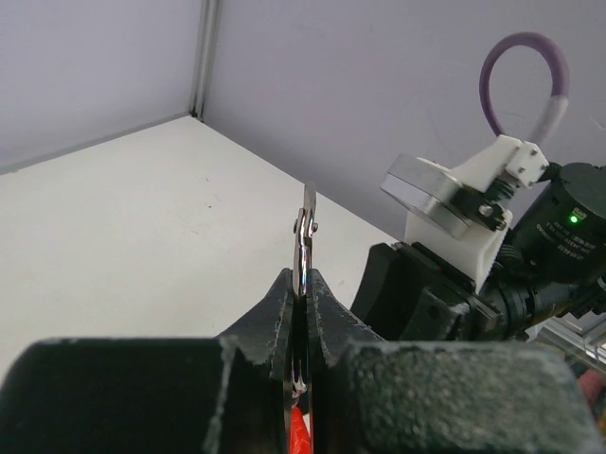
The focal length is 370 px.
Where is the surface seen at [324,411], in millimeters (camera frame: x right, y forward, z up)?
(3, 55, -27)

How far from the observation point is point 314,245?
2.263ft

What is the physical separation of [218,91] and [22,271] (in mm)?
601

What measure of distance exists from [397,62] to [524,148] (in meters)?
0.534

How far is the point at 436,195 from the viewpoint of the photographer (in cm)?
19.7

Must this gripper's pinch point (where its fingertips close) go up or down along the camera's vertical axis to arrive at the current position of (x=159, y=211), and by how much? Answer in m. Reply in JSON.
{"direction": "up", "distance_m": 0.051}

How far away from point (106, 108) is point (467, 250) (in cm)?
74.3

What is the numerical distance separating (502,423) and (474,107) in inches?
27.81

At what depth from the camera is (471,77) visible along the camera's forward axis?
61.7cm

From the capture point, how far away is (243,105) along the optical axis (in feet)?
2.893

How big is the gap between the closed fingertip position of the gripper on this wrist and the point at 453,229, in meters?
0.100

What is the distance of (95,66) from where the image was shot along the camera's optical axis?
655 mm

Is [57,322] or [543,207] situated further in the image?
[57,322]

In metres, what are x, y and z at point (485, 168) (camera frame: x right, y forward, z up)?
(0.100, 0.202, 0.034)

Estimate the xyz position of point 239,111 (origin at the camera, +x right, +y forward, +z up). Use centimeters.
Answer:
(-15.5, 89.5, 28.9)

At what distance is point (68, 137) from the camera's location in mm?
682

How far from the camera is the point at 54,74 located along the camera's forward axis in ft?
1.971

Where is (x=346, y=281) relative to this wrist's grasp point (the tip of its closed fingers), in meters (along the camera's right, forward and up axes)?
(0.074, 0.495, -0.070)

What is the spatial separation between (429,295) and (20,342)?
453 millimetres

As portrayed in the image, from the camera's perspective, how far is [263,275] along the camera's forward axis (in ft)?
1.959

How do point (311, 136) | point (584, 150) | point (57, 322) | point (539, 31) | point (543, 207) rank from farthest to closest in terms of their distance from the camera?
point (311, 136), point (584, 150), point (539, 31), point (57, 322), point (543, 207)

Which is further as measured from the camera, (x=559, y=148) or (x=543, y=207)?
(x=559, y=148)

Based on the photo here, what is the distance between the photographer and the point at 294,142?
0.855 metres

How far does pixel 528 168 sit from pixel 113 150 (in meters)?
0.719

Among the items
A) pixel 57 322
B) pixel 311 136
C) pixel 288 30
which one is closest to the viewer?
pixel 57 322

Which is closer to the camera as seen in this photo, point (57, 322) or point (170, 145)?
point (57, 322)

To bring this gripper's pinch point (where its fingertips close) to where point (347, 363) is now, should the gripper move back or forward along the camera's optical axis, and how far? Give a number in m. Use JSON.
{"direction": "back", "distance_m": 0.115}
